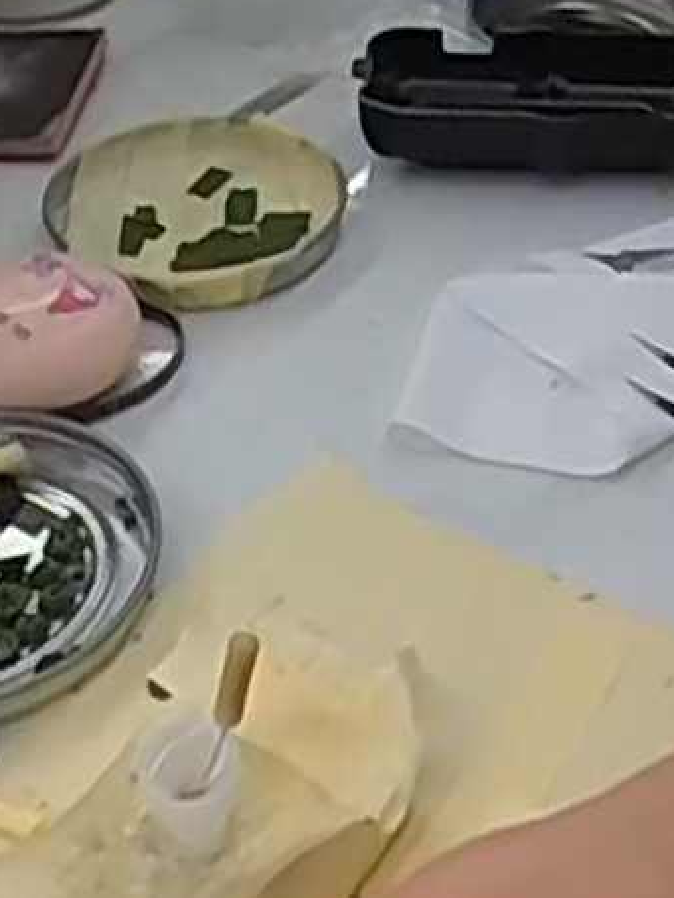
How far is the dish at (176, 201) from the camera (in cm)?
39.8
